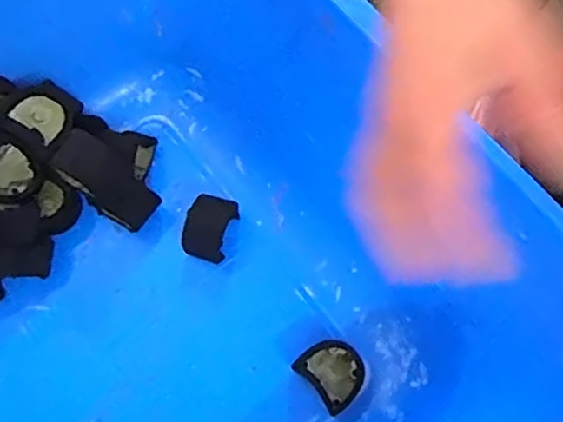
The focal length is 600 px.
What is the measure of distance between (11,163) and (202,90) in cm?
16.2

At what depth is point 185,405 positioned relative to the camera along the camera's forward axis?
18.16 inches

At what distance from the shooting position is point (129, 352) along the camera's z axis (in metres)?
0.471

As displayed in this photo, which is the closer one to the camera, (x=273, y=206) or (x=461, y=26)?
(x=461, y=26)

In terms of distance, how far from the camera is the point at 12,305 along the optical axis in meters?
0.479

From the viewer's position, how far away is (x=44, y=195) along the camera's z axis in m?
0.479

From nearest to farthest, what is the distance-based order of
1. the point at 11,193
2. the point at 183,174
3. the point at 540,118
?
the point at 540,118, the point at 11,193, the point at 183,174

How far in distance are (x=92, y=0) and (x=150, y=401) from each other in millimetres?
316

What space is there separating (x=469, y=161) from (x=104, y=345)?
346mm

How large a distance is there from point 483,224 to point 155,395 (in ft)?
1.059

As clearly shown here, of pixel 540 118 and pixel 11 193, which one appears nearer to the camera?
pixel 540 118

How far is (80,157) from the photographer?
434 mm

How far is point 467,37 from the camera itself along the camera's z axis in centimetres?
21.3

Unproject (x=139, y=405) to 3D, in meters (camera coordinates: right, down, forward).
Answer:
(-0.105, 0.145, 0.461)

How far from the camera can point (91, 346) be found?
473 millimetres

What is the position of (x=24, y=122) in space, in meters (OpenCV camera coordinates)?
(-0.182, -0.063, 0.437)

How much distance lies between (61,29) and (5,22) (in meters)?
0.040

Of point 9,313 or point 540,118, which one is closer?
point 540,118

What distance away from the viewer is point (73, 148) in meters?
0.434

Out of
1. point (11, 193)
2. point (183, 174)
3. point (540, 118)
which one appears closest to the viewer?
point (540, 118)

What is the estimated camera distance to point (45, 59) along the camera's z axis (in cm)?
48.8

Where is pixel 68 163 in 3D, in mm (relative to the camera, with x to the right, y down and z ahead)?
(-151, -34, 433)

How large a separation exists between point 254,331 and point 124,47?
260mm
